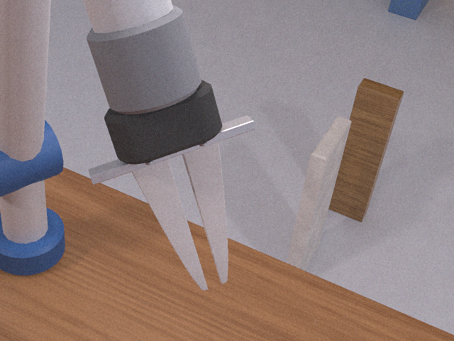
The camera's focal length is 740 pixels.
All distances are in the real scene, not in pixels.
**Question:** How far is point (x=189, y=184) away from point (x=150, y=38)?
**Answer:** 171.3 cm.

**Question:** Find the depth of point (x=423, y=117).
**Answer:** 247.9 cm.

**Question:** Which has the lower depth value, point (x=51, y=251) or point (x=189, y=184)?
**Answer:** Point (x=51, y=251).

